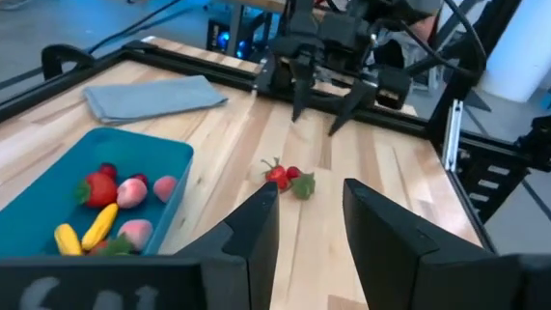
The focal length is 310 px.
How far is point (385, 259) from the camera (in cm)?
7.2
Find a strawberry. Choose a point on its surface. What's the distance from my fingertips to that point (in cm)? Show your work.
Where the fingertips would meet: at (310, 193), depth ≈ 11.0 cm
Strawberry: at (96, 188), depth ≈ 34.8 cm
Forward = object depth - fingertip depth = 34.8 - 11.0 = 23.8 cm
Right of the fingertips ≈ -21.7 cm
Down from the fingertips ≈ 3.7 cm
Distance = sqrt(forward^2 + right^2 + down^2) = sqrt(23.8^2 + (-21.7)^2 + 3.7^2) = 32.4 cm
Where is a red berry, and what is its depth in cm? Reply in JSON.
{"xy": [139, 175], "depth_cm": 39.7}
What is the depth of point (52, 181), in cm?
31.5
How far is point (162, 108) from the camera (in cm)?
56.2
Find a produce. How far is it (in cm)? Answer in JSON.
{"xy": [96, 233], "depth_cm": 31.9}
